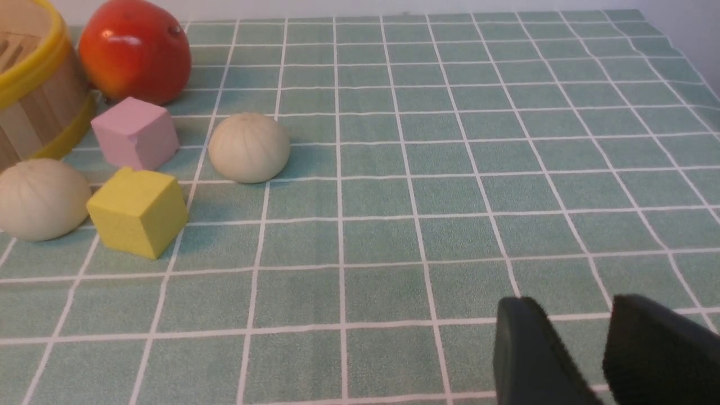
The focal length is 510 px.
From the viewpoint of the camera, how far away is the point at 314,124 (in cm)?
40.2

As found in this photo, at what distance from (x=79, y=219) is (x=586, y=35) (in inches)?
19.60

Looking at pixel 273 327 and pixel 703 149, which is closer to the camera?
pixel 273 327

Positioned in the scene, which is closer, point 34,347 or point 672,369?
point 672,369

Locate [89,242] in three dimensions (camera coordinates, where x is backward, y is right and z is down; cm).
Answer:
(-30.5, -16.7, 1.8)

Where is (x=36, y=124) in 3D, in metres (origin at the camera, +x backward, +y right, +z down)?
(-0.338, -0.220, -0.058)

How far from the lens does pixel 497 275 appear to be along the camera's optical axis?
290mm

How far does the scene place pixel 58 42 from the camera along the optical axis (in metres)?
0.352

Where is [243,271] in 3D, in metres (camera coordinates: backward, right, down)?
(-0.290, -0.072, 0.034)

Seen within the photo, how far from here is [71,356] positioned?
0.249 m

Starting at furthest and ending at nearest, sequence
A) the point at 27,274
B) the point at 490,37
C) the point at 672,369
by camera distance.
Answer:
the point at 490,37
the point at 27,274
the point at 672,369

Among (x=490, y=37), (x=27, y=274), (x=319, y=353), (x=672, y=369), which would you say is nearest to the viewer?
(x=672, y=369)

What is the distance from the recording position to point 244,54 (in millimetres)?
487

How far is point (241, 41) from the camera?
0.508 meters

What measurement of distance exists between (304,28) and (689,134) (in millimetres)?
370

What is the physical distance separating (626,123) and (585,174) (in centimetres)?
8.5

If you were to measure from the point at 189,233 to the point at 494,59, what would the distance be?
1.084ft

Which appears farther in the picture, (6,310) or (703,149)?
(703,149)

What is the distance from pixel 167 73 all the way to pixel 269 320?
0.727 feet

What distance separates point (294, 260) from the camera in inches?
11.68

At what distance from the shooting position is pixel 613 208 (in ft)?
1.096

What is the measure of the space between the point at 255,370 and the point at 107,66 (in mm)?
252

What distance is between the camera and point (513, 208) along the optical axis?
0.333 metres
